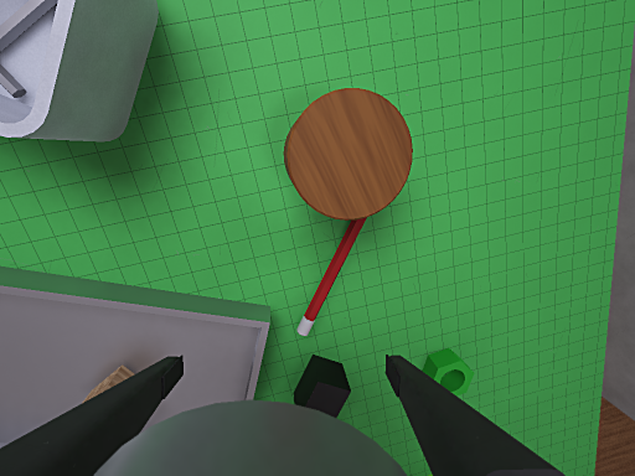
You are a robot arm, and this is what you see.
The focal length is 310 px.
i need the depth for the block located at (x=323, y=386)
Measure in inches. 8.4 inches.
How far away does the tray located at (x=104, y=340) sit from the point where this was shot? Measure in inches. 8.4 inches.
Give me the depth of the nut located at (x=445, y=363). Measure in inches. 9.5 inches.
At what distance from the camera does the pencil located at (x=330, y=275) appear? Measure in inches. 8.5 inches.
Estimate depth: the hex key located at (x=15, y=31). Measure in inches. 6.2 inches.
